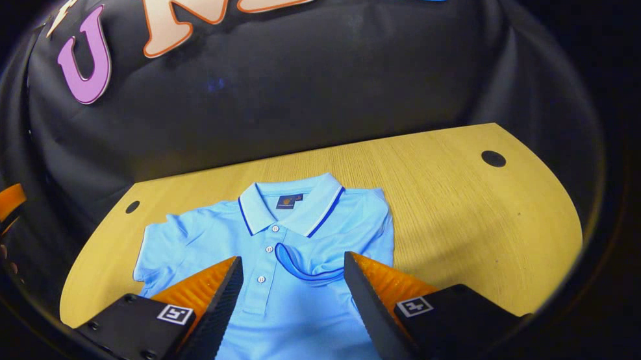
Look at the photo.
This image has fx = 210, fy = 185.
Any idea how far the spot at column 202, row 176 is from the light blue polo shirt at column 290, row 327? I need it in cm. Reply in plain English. The actual distance between the spot at column 202, row 176 and the light blue polo shirt at column 290, row 327 is close to 40.9 cm.
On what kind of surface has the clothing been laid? A light wood-effect tabletop
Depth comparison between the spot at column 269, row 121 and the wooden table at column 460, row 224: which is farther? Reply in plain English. Seen from the camera, of the spot at column 269, row 121 and the wooden table at column 460, row 224 the further one is the spot at column 269, row 121.
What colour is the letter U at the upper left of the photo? Purple, with a paler edge
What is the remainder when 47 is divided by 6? The remainder is 5, because 6 multiplied by 7 is 42.
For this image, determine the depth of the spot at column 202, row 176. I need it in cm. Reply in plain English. Along the camera's viewing axis, the spot at column 202, row 176 is 42.8 cm out.
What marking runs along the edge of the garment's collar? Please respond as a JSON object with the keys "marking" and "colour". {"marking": "stripe", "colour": "dark blue"}
